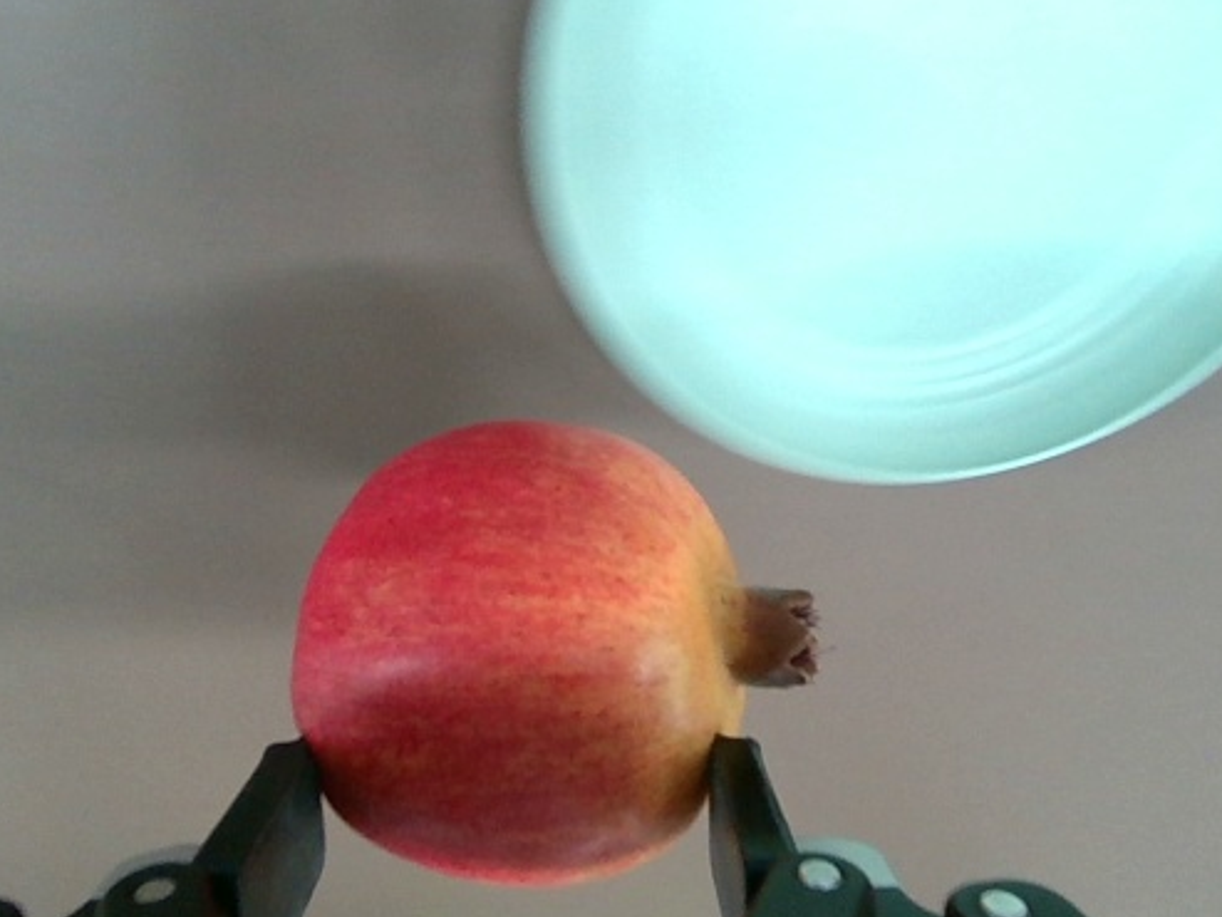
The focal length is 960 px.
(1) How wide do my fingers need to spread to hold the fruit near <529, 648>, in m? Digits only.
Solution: 0.071
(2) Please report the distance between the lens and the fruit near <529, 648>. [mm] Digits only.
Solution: 133
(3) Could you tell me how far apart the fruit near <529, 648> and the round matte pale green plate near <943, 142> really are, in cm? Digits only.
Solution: 21.0
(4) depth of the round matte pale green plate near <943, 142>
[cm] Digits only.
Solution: 27.2
